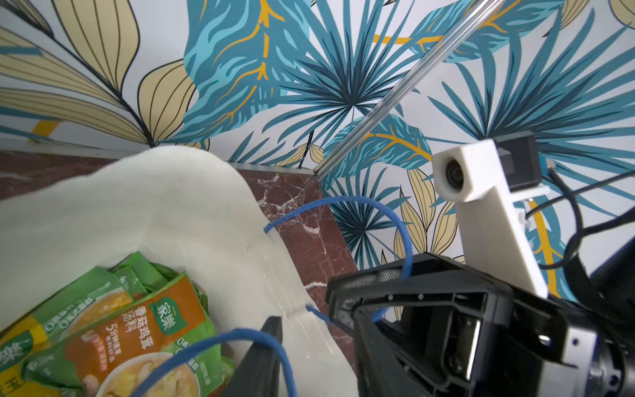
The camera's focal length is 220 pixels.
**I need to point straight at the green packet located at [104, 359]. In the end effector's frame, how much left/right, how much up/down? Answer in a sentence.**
To center the green packet located at [104, 359] on the tool axis, the gripper moves 0.211 metres to the left and 0.144 metres down.

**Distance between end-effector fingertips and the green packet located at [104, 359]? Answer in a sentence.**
Measured from the fingertips, the green packet located at [104, 359] is 0.264 metres away.

